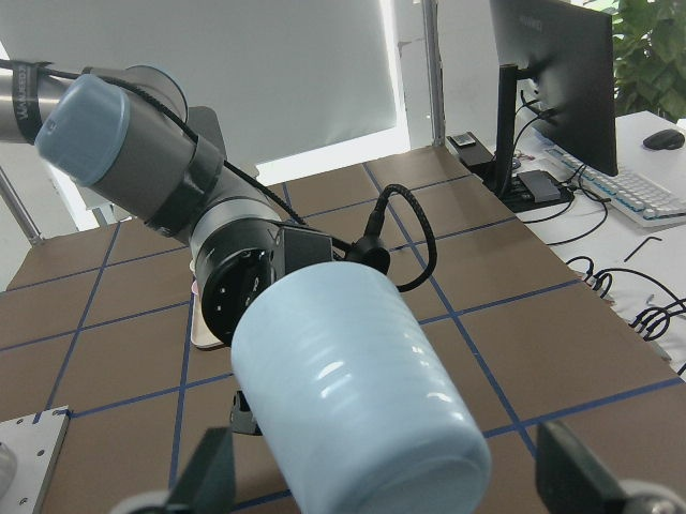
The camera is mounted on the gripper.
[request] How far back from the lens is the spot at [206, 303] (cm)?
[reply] 29.8cm
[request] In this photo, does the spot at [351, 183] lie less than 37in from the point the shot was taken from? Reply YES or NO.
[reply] NO
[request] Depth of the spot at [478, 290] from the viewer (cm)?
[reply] 90.5cm
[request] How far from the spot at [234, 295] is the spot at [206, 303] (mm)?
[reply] 17mm
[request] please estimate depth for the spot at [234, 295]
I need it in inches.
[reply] 11.9in
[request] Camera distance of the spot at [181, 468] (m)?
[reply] 0.707m
